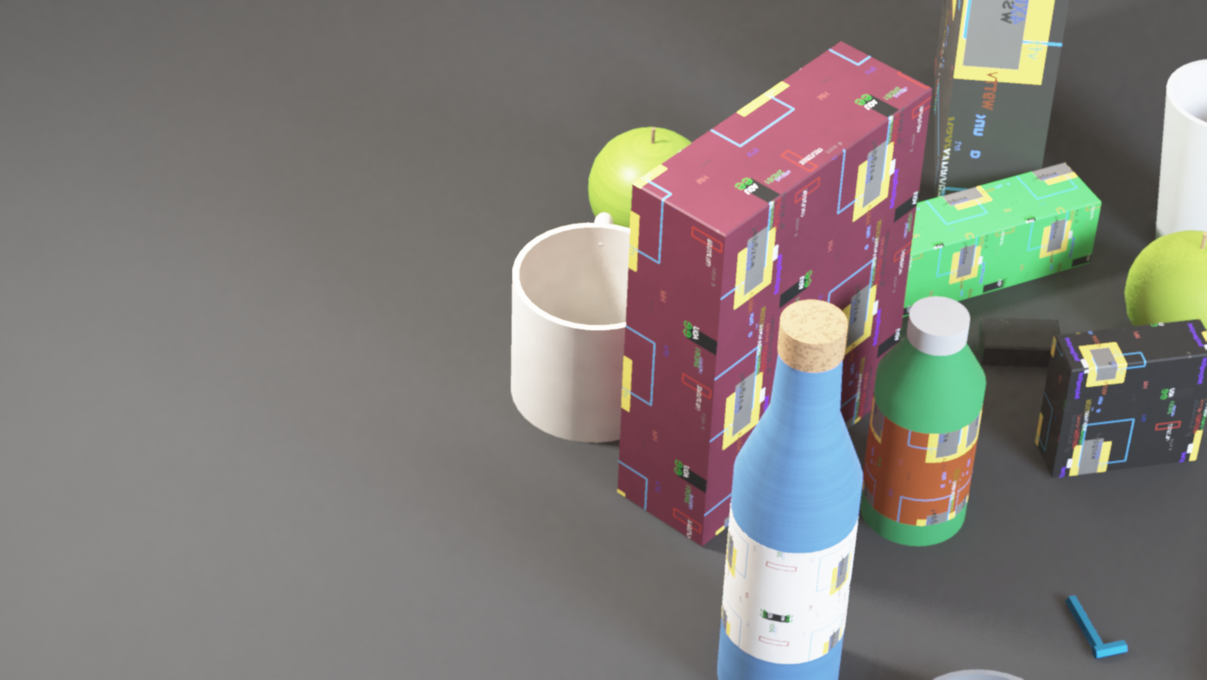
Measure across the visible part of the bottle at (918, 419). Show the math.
True span ~ 5.5 cm
Opposite edges: (871, 413), (979, 428)
Apparent span = sqrt((979 - 871)**2 + (428 - 413)**2) = 109 px
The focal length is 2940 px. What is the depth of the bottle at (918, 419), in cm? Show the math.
Depth = focal length * true span / apparent span = 2940 * 5.5 / 109 = 148.3 cm
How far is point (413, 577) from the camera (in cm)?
149.9
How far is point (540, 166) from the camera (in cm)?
175.8
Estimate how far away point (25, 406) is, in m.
1.586
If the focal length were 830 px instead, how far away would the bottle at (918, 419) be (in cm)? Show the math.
Depth = focal length * true span / apparent span = 830 * 5.5 / 109 = 41.9 cm
